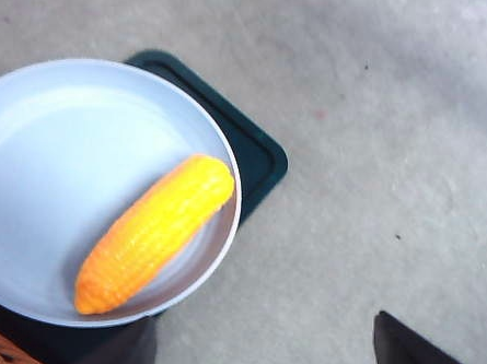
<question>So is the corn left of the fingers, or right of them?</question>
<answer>Left</answer>
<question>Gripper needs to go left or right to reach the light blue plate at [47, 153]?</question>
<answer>Left</answer>
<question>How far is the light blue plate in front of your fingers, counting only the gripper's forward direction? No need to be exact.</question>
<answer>About 25 centimetres</answer>
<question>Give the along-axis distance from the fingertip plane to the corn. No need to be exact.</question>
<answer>About 20 centimetres</answer>
